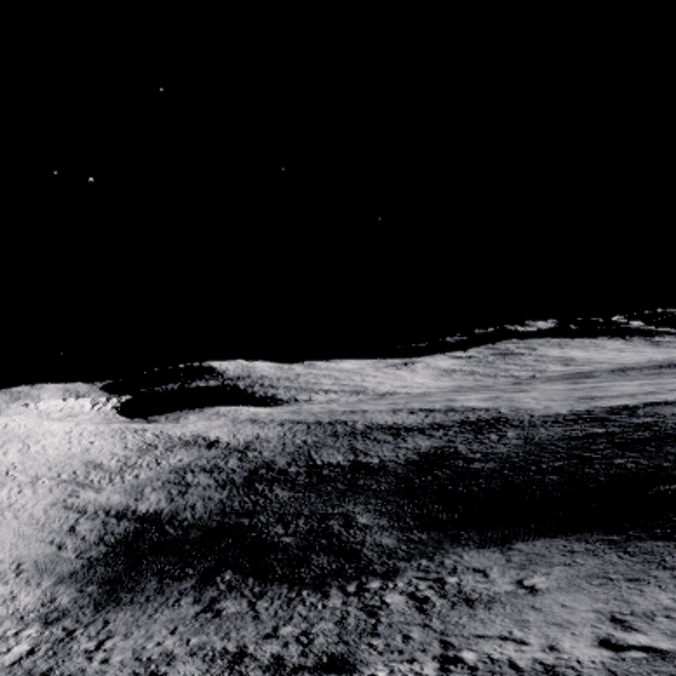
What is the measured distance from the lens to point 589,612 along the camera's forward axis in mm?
18609

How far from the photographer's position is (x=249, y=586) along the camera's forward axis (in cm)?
3433

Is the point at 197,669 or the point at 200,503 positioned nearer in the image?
the point at 197,669

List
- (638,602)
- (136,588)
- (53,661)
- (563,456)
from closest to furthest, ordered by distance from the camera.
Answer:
(638,602) < (53,661) < (136,588) < (563,456)

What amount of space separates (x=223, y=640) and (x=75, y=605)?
19.5 meters

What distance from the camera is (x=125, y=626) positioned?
31487 mm

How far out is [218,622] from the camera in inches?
1123

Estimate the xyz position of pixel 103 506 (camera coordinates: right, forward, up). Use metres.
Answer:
(-26.22, 59.78, -19.12)

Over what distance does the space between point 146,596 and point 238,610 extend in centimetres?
1059

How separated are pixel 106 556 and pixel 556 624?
1671 inches

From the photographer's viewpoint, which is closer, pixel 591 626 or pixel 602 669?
pixel 602 669

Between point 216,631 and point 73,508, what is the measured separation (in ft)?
130

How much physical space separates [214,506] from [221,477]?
10254 mm

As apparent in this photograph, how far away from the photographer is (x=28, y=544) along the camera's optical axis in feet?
166

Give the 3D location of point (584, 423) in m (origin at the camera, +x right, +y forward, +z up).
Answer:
(26.46, 60.41, -9.62)

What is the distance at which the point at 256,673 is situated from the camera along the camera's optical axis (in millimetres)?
19957

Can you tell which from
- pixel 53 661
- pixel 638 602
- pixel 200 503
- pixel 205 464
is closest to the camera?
pixel 638 602

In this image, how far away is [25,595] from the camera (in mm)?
41650

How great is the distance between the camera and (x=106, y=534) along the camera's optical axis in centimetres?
5287

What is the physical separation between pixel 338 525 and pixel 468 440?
1025 inches

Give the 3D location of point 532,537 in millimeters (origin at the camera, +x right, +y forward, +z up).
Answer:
(11042, 31412, -11621)

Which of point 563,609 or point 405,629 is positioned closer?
point 563,609

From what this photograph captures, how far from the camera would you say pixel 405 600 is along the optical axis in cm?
2558
